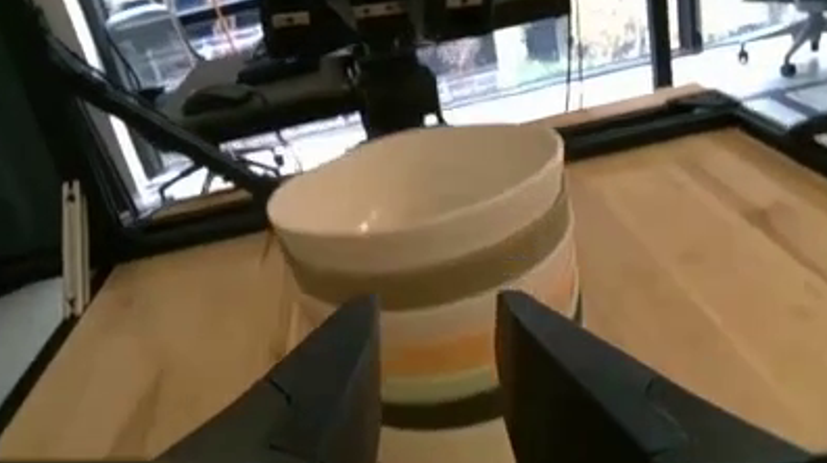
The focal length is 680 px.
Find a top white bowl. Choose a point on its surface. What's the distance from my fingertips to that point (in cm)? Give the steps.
Where the fingertips would meet: pixel (448, 318), depth ≈ 10.9 cm
Top white bowl: pixel (433, 192), depth ≈ 40.7 cm
Ahead = object depth - fingertip depth = 40.7 - 10.9 = 29.8 cm
Right of the fingertips ≈ 2.0 cm
Down from the fingertips ≈ -2.5 cm
Distance = sqrt(ahead^2 + right^2 + down^2) = sqrt(29.8^2 + 2.0^2 + (-2.5)^2) = 30.0 cm
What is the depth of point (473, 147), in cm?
39.4
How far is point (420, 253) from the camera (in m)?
0.284
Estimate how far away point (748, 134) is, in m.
0.738
